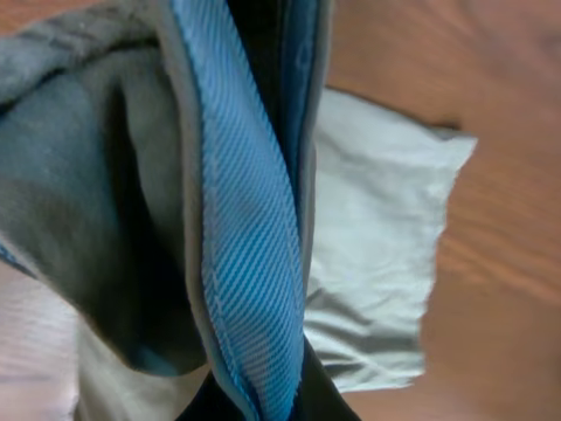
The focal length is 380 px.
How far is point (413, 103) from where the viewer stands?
34.9 centimetres

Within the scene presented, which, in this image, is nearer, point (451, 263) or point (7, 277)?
point (7, 277)

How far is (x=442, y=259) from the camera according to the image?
14.91 inches

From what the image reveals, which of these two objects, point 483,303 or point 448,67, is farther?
point 483,303

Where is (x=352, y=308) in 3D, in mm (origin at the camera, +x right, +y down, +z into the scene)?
(67, 92, 360)

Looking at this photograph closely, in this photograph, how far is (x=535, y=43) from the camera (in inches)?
14.68

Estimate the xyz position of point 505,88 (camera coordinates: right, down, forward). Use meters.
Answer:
(0.217, -0.118, 0.371)

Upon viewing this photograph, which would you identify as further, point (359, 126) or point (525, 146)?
point (525, 146)

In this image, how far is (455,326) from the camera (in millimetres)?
393

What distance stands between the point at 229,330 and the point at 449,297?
1.232 ft

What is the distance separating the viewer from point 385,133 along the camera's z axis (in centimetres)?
34.6

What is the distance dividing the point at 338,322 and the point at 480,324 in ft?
0.532

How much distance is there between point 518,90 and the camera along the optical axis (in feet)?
1.231

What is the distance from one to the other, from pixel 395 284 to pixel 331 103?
181mm

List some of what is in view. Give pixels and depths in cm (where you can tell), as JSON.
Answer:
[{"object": "blue-lined waistband", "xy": [241, 234]}, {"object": "shorts", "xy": [382, 234], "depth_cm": 35.9}]

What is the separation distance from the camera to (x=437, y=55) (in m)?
0.349

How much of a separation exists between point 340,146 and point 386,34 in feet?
0.347

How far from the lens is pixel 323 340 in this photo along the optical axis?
14.03 inches
